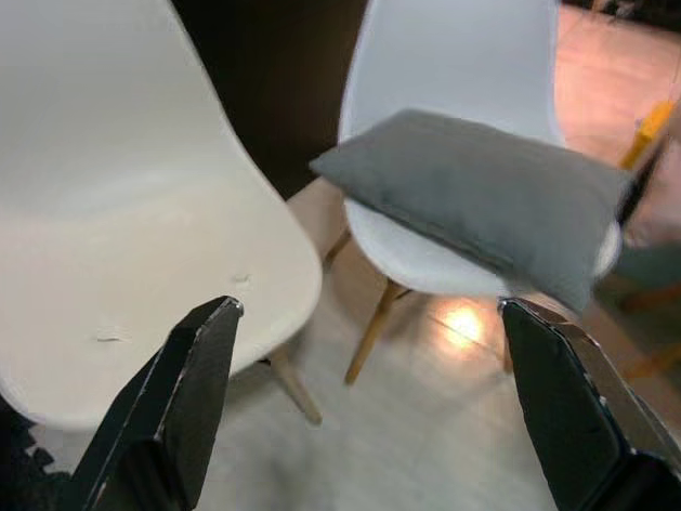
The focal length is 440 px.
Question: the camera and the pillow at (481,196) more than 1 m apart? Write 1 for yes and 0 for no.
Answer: 0

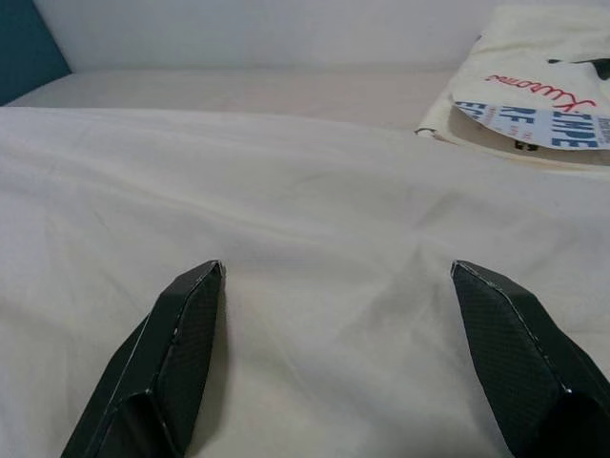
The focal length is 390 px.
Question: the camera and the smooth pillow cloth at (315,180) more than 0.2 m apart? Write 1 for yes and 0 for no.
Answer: 0

